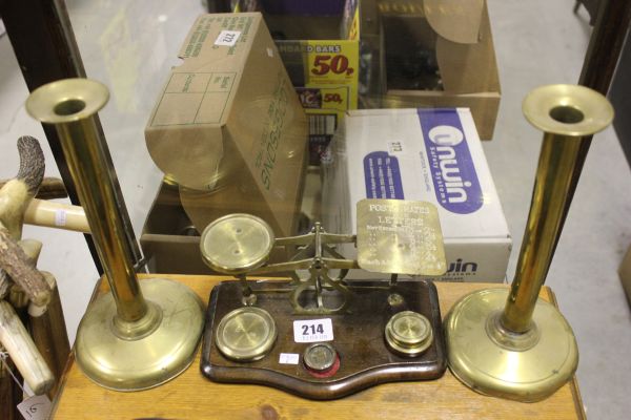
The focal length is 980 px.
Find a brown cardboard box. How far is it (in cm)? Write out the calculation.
Location: (231, 124)
Opposite edges: (215, 15), (248, 212)
Size in pixels = sqrt((248 - 215)^2 + (212 - 15)^2) = 200 px
Actual size: about 23.7 cm
Distance = focal length * actual size / size in pixels = 980 * 23.7 / 200 = 116.1 cm
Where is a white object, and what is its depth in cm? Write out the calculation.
Location: (421, 175)
Opposite edges: (339, 129), (511, 245)
Size in pixels = sqrt((511 - 339)^2 + (245 - 129)^2) = 207 px
Actual size: about 26.0 cm
Distance = focal length * actual size / size in pixels = 980 * 26.0 / 207 = 123.1 cm
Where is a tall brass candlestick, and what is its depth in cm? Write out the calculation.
Location: (517, 315)
Opposite edges: (499, 394), (574, 88)
Size in pixels = sqrt((574 - 499)^2 + (394 - 88)^2) = 315 px
Actual size: about 28.2 cm
Distance = focal length * actual size / size in pixels = 980 * 28.2 / 315 = 87.7 cm
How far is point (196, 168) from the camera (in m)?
1.109
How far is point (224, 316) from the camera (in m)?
0.938
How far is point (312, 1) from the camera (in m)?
1.562
